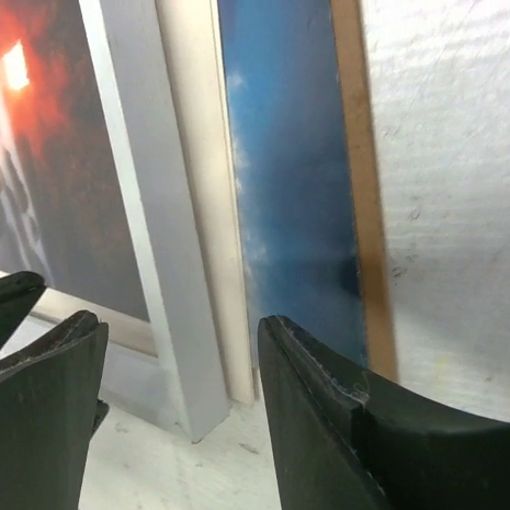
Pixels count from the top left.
Euclidean distance to the orange glow at (13, 59) from fingertips	7 inches
